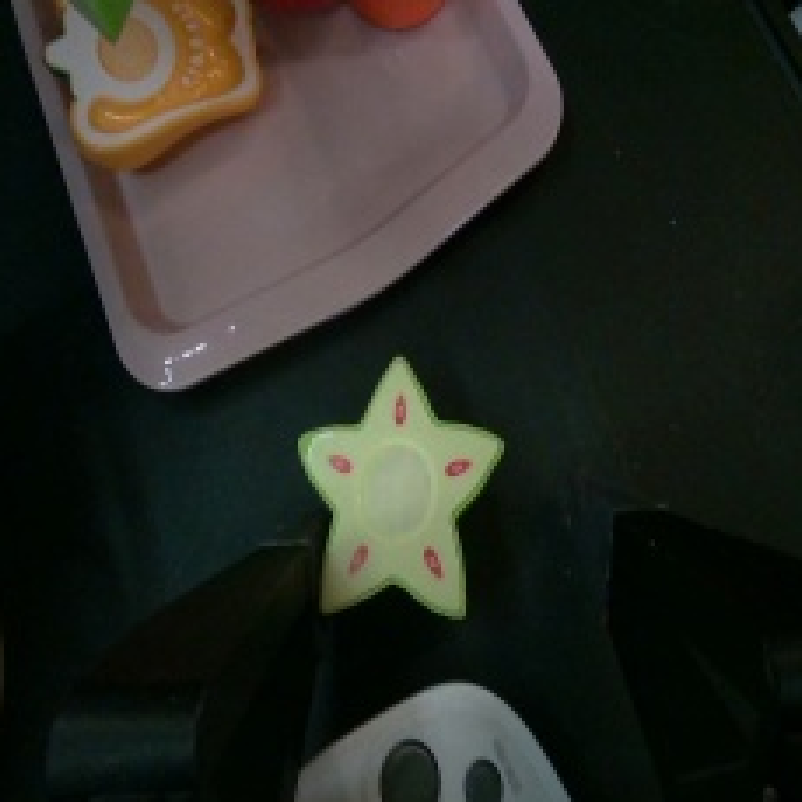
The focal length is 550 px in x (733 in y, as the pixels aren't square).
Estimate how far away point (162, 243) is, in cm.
18.0
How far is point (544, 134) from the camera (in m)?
0.179
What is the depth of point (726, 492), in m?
0.164
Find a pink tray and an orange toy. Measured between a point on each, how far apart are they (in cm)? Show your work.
Pink tray: pixel (365, 152), depth ≈ 18.6 cm
Orange toy: pixel (397, 8), depth ≈ 18.8 cm
Offset in the image plane ≈ 4.0 cm
Depth offset = 18.8 - 18.6 = 0.2 cm
Distance = √(offset in the image plane² + depth offset²) = √(4.0² + 0.2²) = 4.0 cm
